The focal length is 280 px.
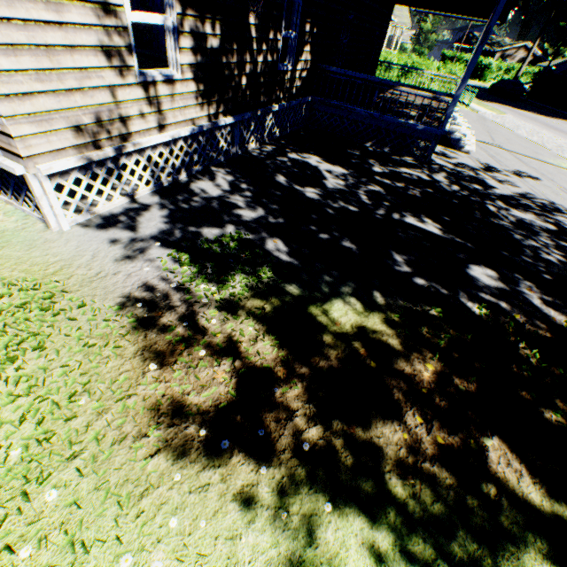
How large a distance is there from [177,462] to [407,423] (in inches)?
95.5

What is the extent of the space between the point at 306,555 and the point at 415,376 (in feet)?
7.37

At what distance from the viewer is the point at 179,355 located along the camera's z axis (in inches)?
133

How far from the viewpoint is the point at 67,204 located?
530 cm

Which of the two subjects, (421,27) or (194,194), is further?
(421,27)

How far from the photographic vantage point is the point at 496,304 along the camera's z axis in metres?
4.94

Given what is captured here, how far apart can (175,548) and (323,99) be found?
12612mm

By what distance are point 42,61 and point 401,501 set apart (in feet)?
21.1

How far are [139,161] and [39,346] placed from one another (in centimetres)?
546

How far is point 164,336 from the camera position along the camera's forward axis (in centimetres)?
354

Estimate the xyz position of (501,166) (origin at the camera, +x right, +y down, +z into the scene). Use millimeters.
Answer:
(8871, -4768, 11516)

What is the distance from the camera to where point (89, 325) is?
350 cm

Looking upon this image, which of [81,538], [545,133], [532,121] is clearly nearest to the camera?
[81,538]

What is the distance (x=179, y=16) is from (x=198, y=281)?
471 cm

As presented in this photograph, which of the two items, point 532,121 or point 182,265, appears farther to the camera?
point 532,121

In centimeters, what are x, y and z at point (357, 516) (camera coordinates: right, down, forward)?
(65, 205, 249)

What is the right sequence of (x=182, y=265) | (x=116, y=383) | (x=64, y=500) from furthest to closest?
(x=182, y=265) > (x=116, y=383) > (x=64, y=500)

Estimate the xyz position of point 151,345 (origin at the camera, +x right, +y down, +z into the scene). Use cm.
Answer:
(-158, 75, 341)

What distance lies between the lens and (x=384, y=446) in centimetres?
296

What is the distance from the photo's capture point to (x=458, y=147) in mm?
12117

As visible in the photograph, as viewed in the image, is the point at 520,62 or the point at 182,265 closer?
the point at 182,265

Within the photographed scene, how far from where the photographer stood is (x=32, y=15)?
11.0ft

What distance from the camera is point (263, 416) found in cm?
300
